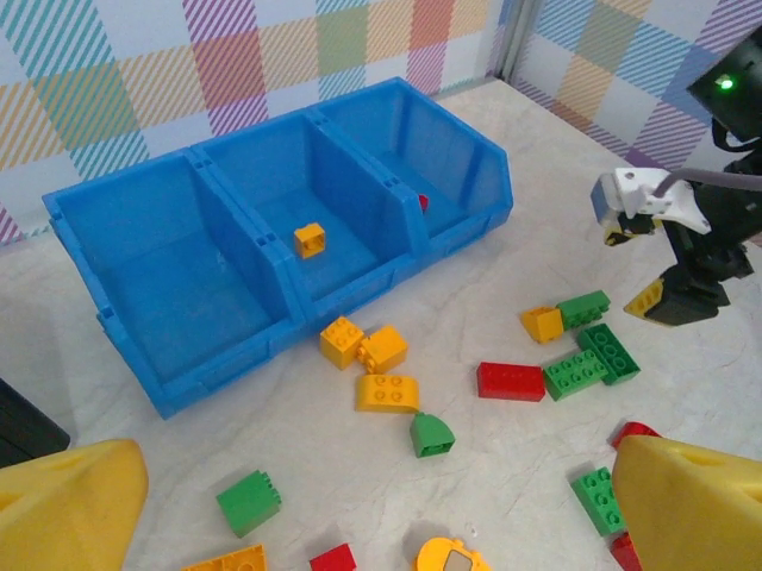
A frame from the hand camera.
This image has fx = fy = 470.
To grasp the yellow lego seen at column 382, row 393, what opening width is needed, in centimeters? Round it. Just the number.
4
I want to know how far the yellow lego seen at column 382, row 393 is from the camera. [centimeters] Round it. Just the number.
45
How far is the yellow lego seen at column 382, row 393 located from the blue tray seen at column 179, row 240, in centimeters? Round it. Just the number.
32
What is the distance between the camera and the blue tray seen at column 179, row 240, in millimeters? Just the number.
570
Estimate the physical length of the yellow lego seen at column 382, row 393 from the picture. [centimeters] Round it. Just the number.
6
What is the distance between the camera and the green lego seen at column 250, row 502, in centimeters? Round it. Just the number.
37
